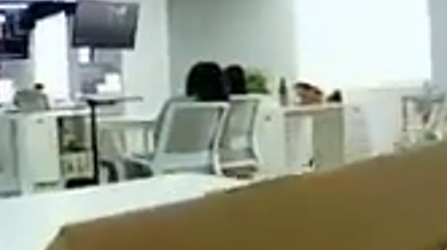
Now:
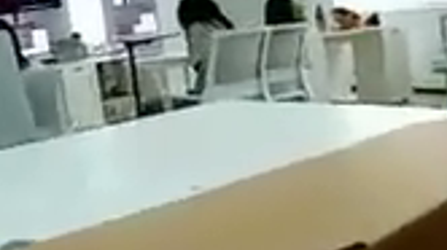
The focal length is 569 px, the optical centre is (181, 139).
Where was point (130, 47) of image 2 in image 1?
[93, 105]
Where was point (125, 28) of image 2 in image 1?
[89, 86]
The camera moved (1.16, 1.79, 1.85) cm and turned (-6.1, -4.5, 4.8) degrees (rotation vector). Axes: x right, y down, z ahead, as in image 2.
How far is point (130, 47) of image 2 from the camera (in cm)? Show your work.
Match in image 1: (93, 105)
Lens distortion: small
Without the rotation = (93, 105) rotated by (6.1, 4.5, -4.8) degrees = (132, 50)
Disparity in y = 50 − 47 = 3 px, too small to triangulate
Estimated depth ≈ 394.0 cm
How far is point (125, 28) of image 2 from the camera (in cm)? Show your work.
Match in image 1: (89, 86)
Lens distortion: small
Without the rotation = (89, 86) rotated by (6.1, 4.5, -4.8) degrees = (127, 31)
Disparity in y = 31 − 28 = 3 px, too small to triangulate
Estimated depth ≈ 399.0 cm
